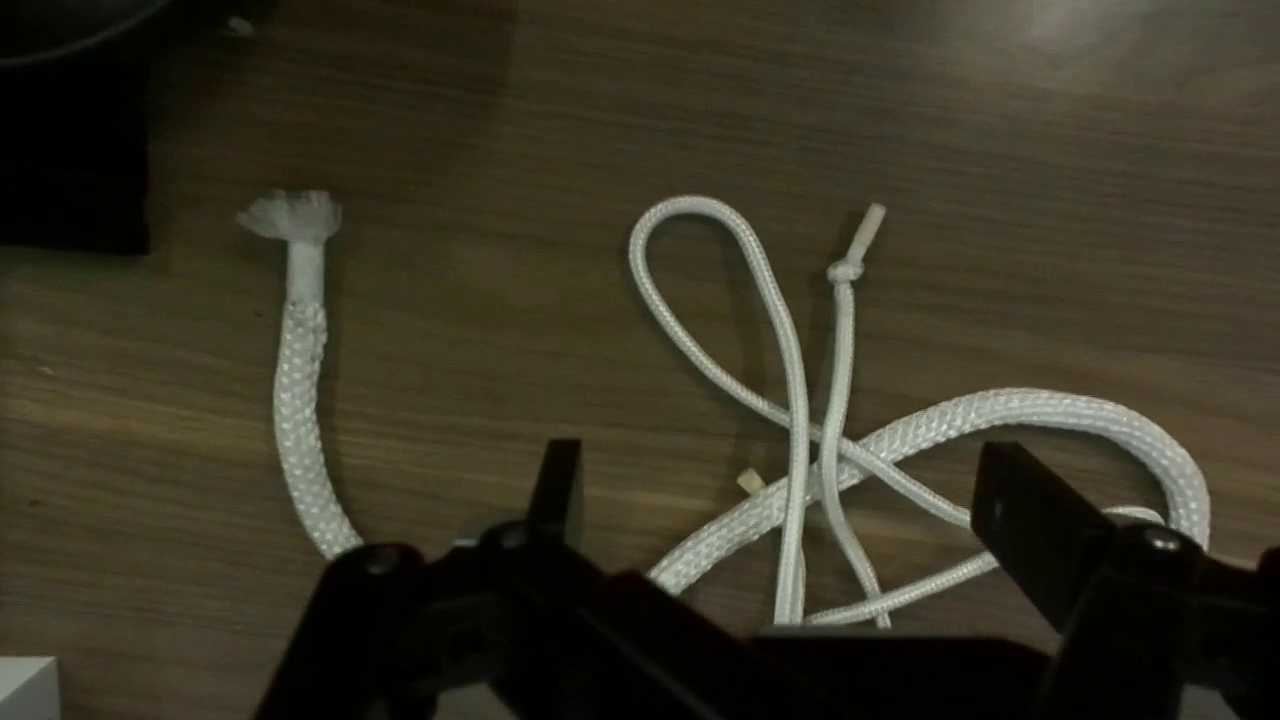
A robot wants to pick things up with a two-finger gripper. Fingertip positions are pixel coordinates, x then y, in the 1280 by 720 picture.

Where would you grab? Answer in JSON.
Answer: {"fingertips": [[238, 369], [367, 381]]}

